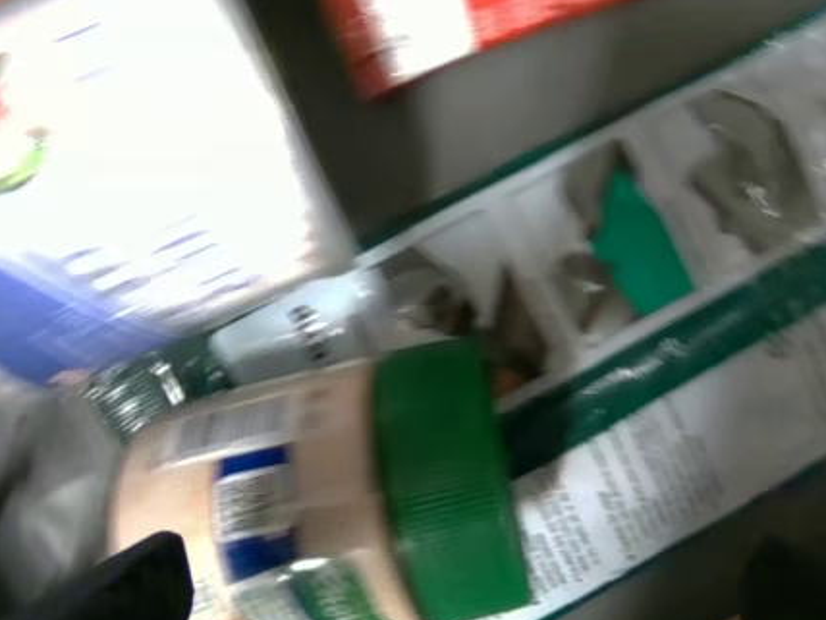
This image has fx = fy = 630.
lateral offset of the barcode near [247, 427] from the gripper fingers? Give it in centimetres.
4.5 centimetres left

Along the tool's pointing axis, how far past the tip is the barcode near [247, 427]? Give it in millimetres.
41 millimetres

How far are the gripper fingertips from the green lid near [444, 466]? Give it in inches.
1.2 inches

